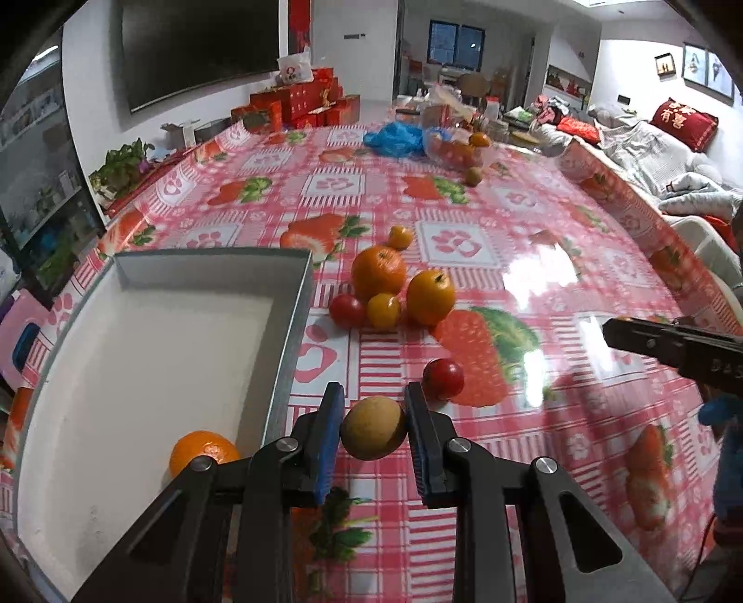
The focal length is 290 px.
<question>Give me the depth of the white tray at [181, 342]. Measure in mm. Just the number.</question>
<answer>173</answer>
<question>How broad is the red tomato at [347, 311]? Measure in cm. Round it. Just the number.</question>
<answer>2</answer>
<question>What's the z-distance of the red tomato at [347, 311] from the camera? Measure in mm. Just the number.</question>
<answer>183</answer>
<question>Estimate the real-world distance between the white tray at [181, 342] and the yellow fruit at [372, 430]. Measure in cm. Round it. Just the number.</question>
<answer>16</answer>
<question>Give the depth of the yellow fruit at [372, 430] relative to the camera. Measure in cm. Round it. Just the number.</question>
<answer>10</answer>
